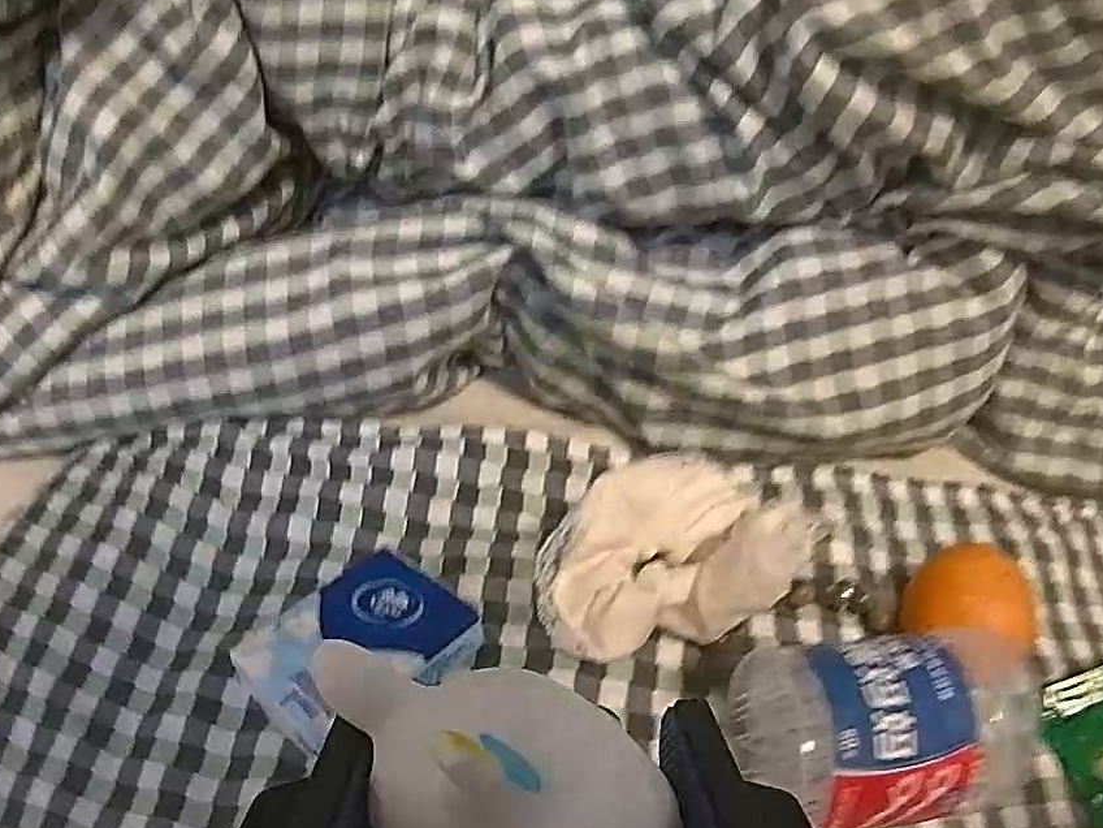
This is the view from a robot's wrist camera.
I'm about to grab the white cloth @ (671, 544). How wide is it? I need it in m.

Something like 0.065 metres.

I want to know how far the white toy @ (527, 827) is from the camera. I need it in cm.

Roughly 9.4 centimetres.

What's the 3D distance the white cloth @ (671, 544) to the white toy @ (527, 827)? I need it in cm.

approx 19.0 centimetres

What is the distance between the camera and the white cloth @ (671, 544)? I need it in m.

Its depth is about 0.275 metres.

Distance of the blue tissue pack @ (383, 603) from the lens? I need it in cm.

27.3 centimetres or so.

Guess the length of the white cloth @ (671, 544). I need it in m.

0.097 metres, roughly.

